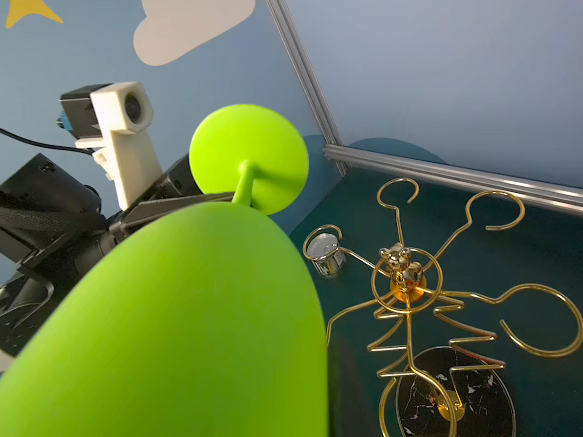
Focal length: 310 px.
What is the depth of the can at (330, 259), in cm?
66.9
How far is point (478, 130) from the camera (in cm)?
62.4
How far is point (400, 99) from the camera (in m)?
0.712
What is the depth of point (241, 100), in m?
0.791
